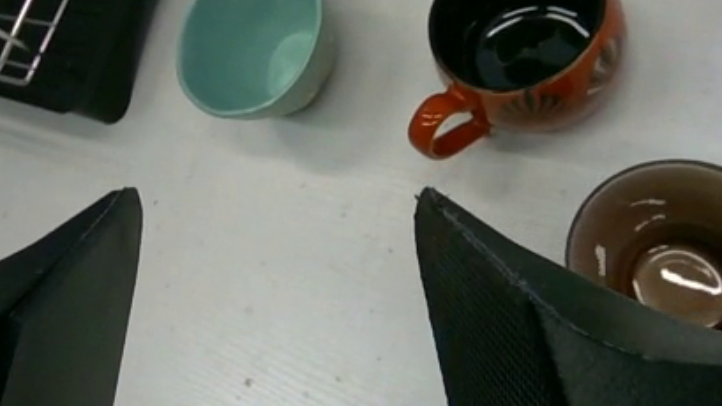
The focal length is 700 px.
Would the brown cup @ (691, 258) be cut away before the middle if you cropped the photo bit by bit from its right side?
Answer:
yes
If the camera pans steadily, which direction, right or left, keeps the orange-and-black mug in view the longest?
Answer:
right
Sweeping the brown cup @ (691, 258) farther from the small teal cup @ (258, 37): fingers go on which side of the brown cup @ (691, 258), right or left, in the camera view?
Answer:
left
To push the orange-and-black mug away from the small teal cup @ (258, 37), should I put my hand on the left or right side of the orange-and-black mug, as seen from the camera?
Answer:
left
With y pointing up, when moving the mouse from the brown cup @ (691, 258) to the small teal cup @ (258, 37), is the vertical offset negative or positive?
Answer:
positive
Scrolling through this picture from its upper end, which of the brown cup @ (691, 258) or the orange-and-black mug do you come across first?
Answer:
the orange-and-black mug
